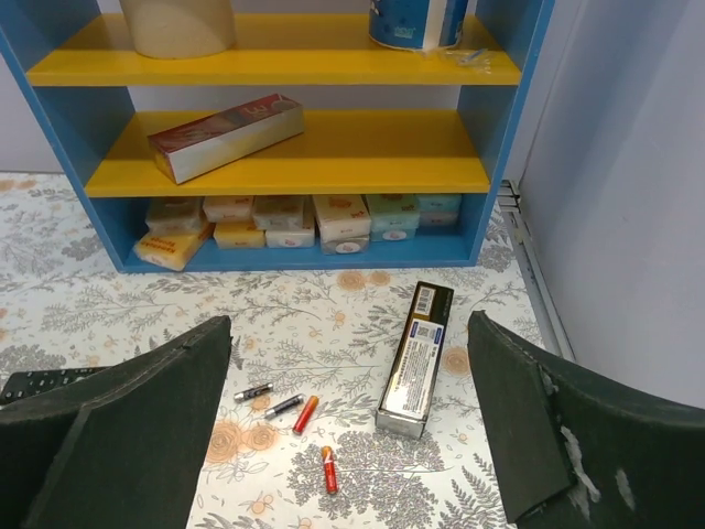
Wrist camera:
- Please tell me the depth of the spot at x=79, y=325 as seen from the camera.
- Around 54.0 centimeters
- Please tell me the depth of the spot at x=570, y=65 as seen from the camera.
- Around 57.6 centimeters
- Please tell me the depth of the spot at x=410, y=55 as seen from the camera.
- Around 45.7 centimeters
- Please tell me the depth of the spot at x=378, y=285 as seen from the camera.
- Around 59.6 centimeters
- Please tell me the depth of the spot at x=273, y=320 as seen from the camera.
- Around 55.3 centimeters
